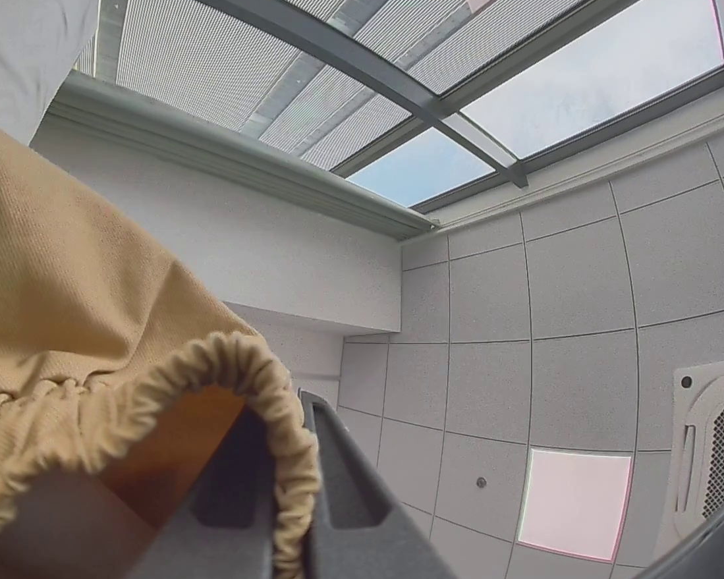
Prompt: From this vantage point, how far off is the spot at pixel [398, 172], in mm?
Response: about 2313 mm

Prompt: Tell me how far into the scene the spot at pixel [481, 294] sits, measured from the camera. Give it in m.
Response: about 2.424 m

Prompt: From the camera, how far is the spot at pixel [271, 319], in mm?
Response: about 2505 mm

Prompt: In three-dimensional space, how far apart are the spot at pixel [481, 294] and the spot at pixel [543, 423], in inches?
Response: about 36.5 in

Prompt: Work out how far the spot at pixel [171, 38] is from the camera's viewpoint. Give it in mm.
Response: about 1016 mm

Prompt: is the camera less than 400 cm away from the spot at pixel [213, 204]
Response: yes

